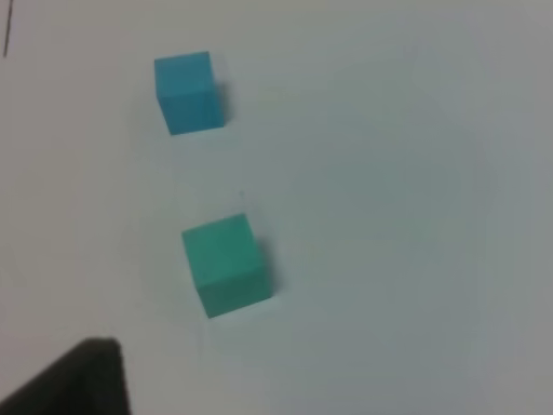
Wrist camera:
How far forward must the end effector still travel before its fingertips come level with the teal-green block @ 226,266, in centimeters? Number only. 21.0
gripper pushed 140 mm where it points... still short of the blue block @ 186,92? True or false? true
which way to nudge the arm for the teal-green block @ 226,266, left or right left
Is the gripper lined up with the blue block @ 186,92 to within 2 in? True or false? false
